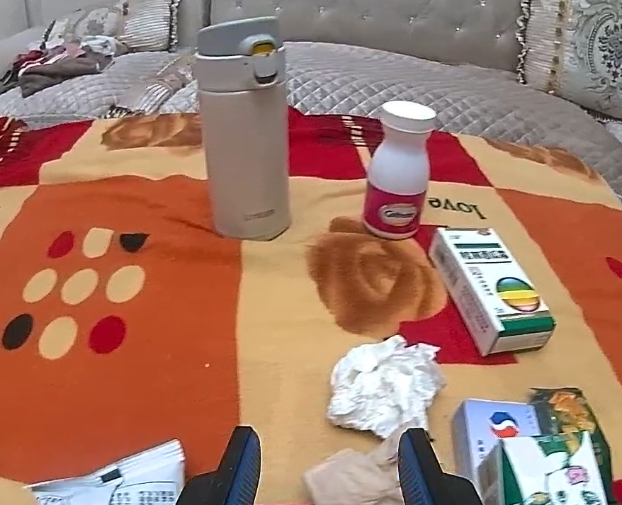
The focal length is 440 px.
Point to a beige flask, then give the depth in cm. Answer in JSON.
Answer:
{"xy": [242, 129], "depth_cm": 29.1}

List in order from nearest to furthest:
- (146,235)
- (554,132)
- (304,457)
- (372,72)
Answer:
(304,457) → (146,235) → (554,132) → (372,72)

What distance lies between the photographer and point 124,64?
1.27 meters

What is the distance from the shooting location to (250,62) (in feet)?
0.84

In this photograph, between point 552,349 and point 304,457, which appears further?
point 552,349

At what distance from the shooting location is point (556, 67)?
3.992 ft

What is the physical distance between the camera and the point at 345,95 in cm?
105.5

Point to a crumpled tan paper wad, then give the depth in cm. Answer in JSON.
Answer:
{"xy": [359, 501], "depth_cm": 15.6}

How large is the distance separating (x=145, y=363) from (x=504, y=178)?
16.55 inches

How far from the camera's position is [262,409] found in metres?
0.23

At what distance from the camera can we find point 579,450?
149 millimetres

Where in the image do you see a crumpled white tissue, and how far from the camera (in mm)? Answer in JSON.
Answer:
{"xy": [384, 388], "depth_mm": 214}

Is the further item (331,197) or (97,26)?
(97,26)

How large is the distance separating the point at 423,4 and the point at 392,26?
14.1 cm

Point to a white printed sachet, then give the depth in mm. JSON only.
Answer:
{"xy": [115, 498], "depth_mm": 154}

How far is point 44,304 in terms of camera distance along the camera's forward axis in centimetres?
29.2

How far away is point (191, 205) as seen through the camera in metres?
0.39

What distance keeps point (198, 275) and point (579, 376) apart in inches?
11.12

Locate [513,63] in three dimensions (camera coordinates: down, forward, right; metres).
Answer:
(-0.717, 1.355, 0.707)

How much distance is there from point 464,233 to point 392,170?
0.07 m

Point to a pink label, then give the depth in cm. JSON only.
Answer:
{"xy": [394, 210], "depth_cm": 34.1}

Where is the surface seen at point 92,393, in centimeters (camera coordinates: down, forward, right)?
(8.0, 23.3, -13.5)
